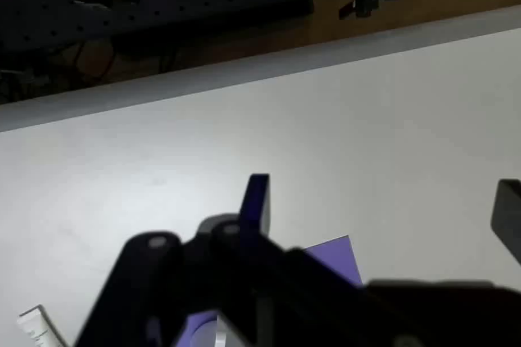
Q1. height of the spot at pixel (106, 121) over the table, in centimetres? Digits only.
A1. 0

